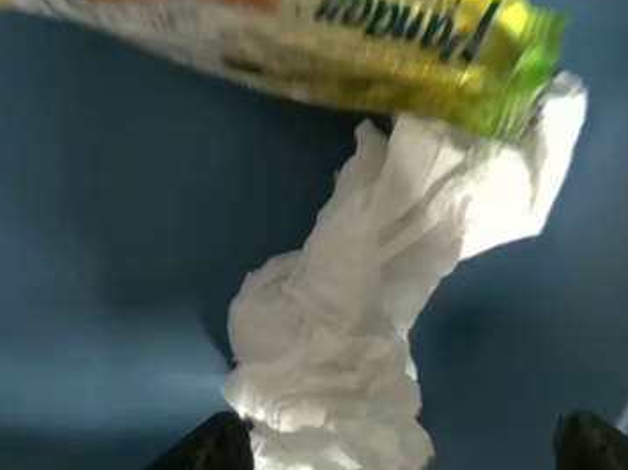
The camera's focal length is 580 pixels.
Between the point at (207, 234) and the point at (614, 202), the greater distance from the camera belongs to the point at (207, 234).
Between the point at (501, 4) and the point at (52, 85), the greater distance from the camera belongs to the point at (52, 85).
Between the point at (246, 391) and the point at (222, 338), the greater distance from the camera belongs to the point at (222, 338).
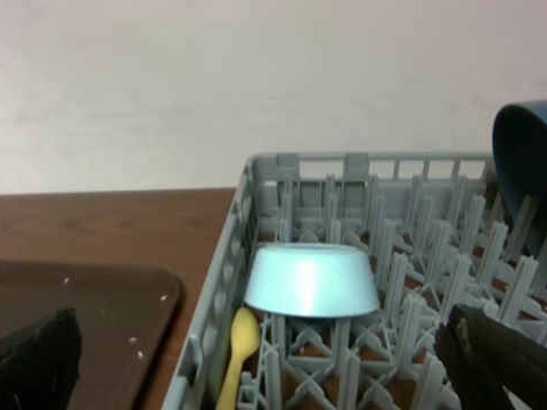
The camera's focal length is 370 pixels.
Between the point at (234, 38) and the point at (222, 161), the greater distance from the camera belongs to the point at (222, 161).
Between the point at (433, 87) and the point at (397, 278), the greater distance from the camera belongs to the point at (433, 87).
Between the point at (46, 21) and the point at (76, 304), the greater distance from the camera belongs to the point at (46, 21).
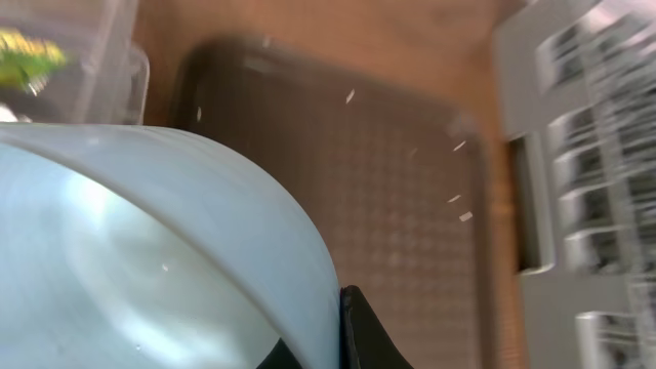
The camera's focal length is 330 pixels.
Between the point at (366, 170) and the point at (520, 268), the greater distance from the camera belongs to the point at (520, 268).
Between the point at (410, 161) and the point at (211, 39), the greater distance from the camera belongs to the point at (410, 161).
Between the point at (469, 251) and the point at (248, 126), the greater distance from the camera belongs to the point at (469, 251).
